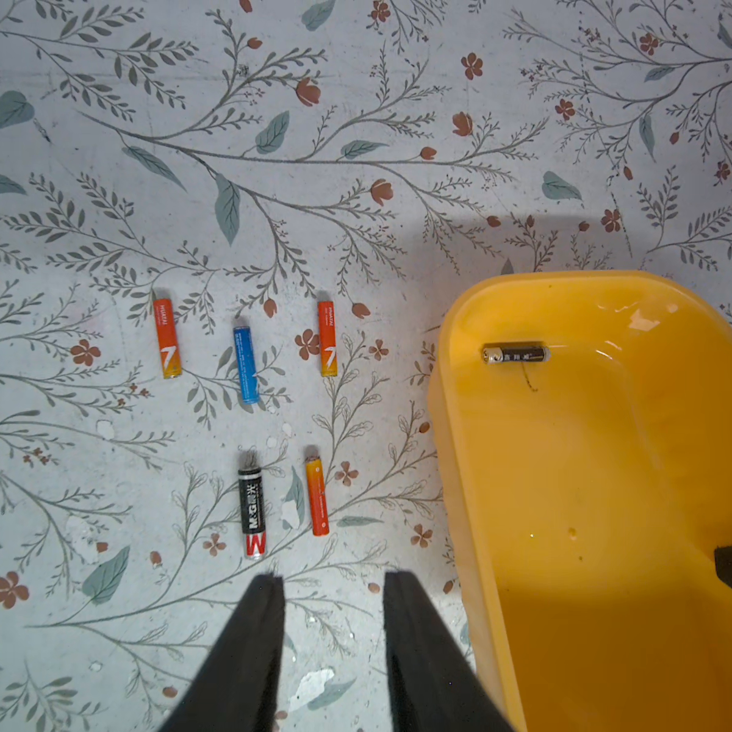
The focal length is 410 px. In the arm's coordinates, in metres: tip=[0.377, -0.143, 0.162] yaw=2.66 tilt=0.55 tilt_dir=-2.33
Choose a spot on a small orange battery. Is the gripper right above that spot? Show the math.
Small orange battery: at (313, 466)
Where the gripper would land: (304, 467)
Error right in the picture ≈ 0.005 m
Error up in the picture ≈ 0.001 m
Picture right, in the arm's axes = (cos(yaw), sin(yaw)) = (cos(2.66), sin(2.66)) = (-0.886, 0.463)
Picture up, in the arm's axes = (-sin(yaw), cos(yaw)) = (-0.463, -0.886)
Move = error right · picture right + error up · picture up = 0.005 · (-0.886, 0.463) + 0.001 · (-0.463, -0.886) = (-0.005, 0.001) m
Goal = tip + move = (0.377, -0.143) + (-0.005, 0.001) = (0.372, -0.142) m
Length of the move = √((-0.005)² + 0.001²) = 0.005 m
Lined up (within 0.02 m)? 0.005 < 0.02, so yes
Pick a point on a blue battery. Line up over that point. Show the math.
Blue battery: at (248, 382)
Where the gripper would land: (304, 467)
Error right in the picture ≈ -0.033 m
Error up in the picture ≈ 0.047 m
Picture right, in the arm's axes = (cos(yaw), sin(yaw)) = (cos(2.66), sin(2.66)) = (-0.886, 0.463)
Picture up, in the arm's axes = (-sin(yaw), cos(yaw)) = (-0.463, -0.886)
Move = error right · picture right + error up · picture up = -0.033 · (-0.886, 0.463) + 0.047 · (-0.463, -0.886) = (0.007, -0.057) m
Goal = tip + move = (0.377, -0.143) + (0.007, -0.057) = (0.384, -0.200) m
Length of the move = √(0.007² + (-0.057)²) = 0.057 m
Lined up before the move (within 0.02 m)? 0.057 ≥ 0.02, so no
